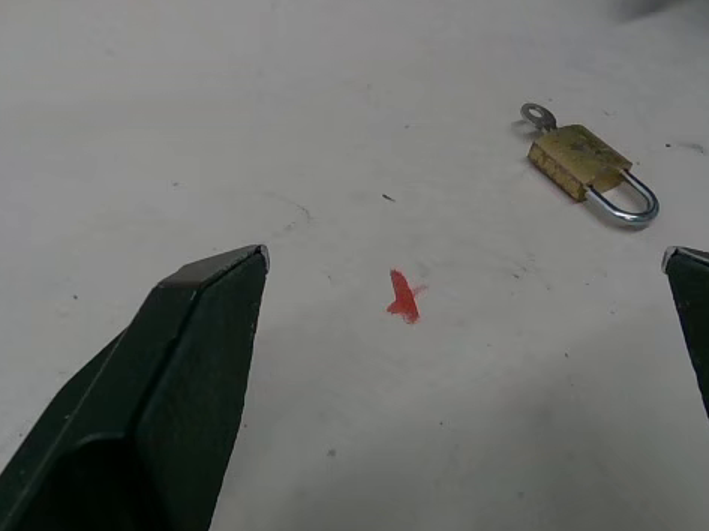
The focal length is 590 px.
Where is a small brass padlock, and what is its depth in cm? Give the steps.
Location: (570, 153)
Edges: (542, 135), (652, 218)
Apparent size = sqrt((652 - 542)^2 + (218 - 135)^2) = 138 px
Actual size: about 4.3 cm
Depth = focal length * actual size / apparent size = 590 * 4.3 / 138 = 18.4 cm
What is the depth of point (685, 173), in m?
0.194
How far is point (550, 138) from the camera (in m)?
0.192
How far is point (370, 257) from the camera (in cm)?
15.8
